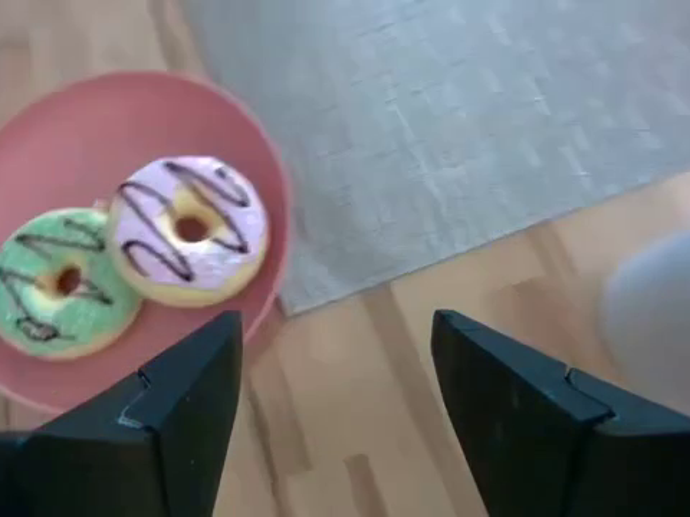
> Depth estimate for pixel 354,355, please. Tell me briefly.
That's 26.1 centimeters.
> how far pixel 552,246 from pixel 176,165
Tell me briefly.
Looks like 21.4 centimeters.
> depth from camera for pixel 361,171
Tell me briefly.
Roughly 29.0 centimeters from the viewpoint.
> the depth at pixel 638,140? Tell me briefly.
The depth is 29.9 centimeters.
